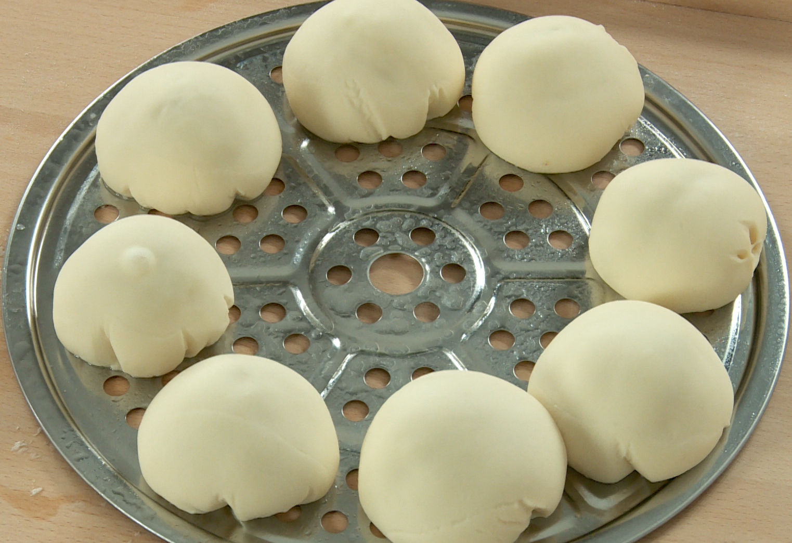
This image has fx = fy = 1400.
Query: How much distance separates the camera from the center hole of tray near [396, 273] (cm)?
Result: 54.2 cm.
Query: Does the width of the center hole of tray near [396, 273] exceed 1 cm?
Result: Yes.
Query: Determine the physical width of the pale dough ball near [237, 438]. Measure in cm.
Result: 6.5 cm.
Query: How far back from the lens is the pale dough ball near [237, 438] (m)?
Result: 0.452 m.
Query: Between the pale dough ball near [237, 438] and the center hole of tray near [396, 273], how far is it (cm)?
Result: 11.6 cm.
